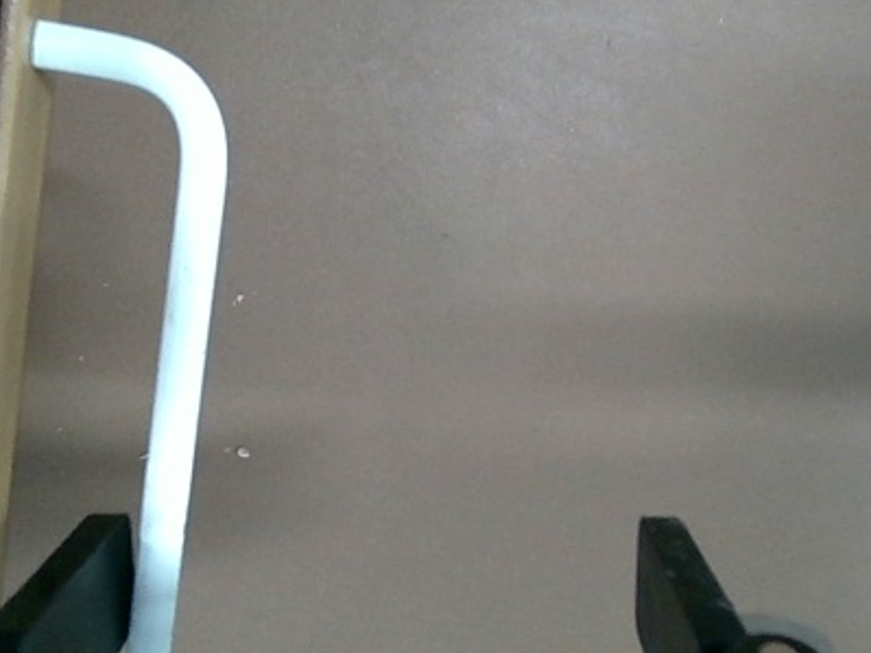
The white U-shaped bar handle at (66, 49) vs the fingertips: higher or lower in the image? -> higher
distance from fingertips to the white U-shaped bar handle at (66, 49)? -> 0.111 m
